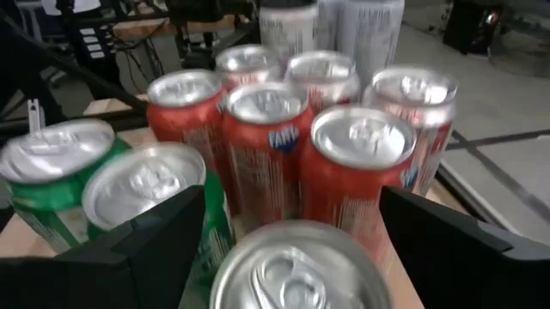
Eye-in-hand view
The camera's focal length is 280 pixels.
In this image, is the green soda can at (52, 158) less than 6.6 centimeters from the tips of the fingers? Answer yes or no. no
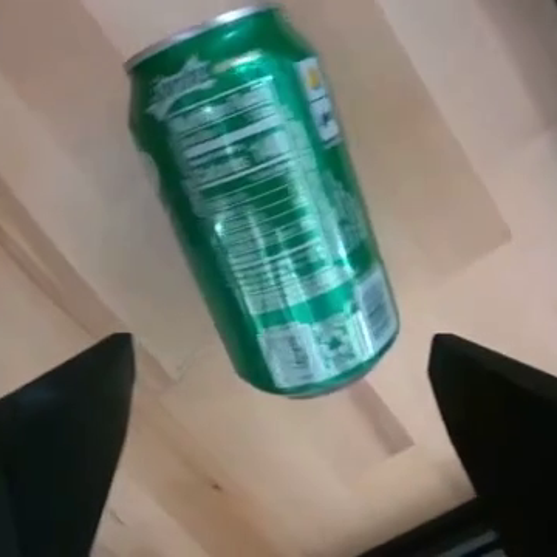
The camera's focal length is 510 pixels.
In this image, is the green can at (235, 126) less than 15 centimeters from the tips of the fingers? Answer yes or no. yes
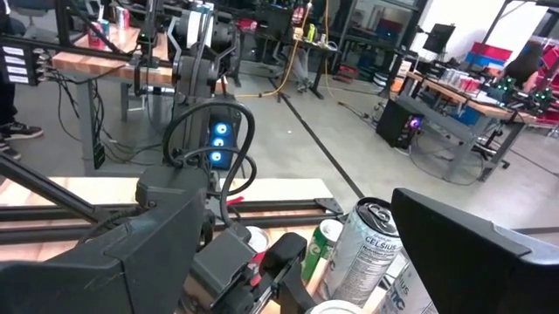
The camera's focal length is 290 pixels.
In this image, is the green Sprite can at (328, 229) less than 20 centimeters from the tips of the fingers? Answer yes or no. no
